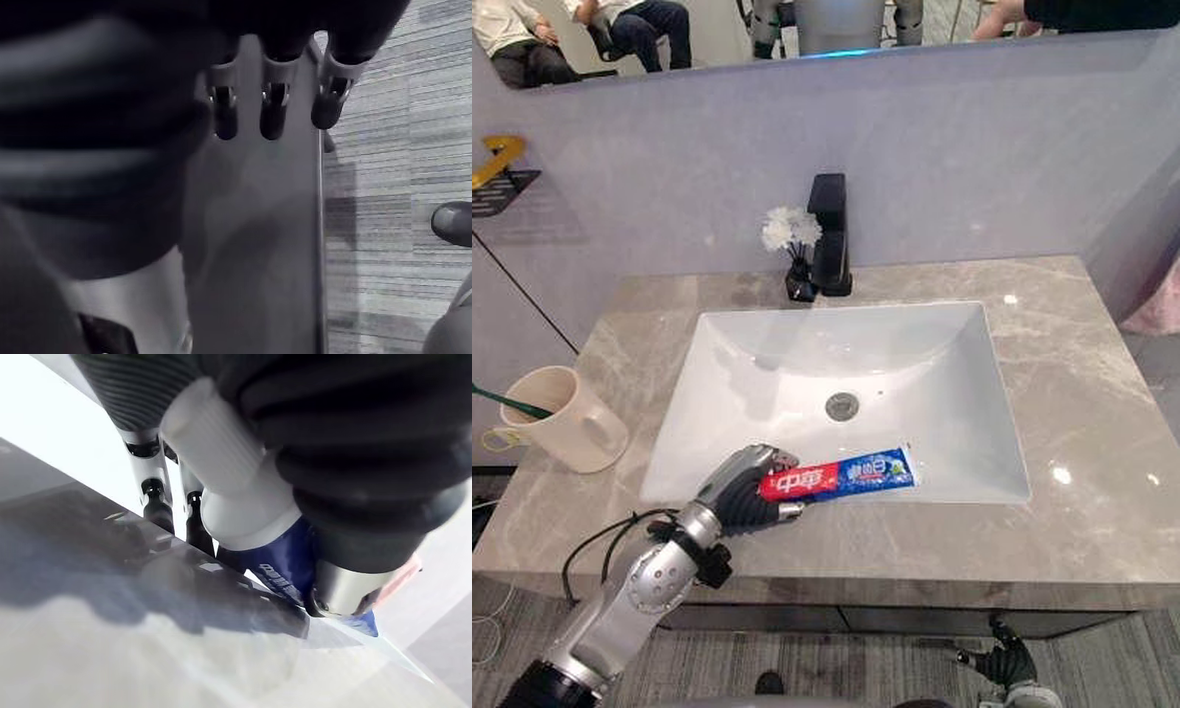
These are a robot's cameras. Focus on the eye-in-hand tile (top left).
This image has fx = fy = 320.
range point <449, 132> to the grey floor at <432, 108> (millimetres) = 53
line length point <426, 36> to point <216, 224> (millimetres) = 614
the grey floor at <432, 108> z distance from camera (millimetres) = 581
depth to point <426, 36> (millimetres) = 609
